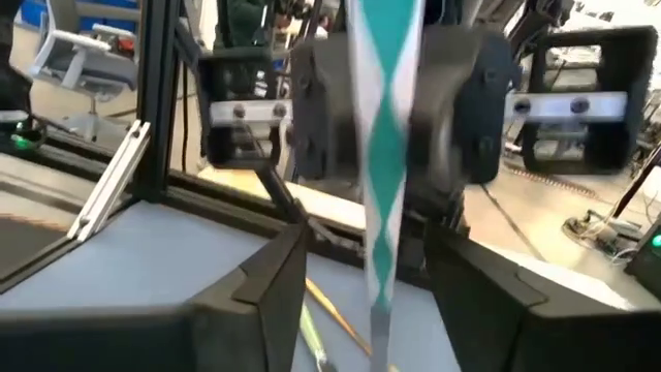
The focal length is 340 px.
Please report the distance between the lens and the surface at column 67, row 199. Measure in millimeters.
399 millimeters.
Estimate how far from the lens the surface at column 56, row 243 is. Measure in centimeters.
34 centimeters.
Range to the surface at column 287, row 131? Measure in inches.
6 inches.
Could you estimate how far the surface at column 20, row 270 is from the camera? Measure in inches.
12 inches.
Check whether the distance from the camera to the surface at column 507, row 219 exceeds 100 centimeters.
Yes.
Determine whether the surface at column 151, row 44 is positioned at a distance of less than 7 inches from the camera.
No.
